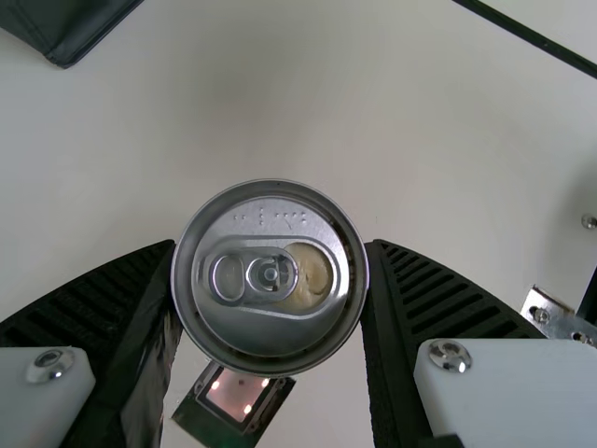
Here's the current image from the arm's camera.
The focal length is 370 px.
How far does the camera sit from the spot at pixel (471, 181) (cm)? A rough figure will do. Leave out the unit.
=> 31
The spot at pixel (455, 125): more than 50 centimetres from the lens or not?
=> No.
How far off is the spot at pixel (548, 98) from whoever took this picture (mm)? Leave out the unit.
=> 338
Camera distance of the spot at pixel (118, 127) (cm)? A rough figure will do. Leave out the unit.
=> 30
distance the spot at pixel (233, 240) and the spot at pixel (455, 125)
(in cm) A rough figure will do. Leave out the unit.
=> 28
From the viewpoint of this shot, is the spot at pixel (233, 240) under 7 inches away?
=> Yes.
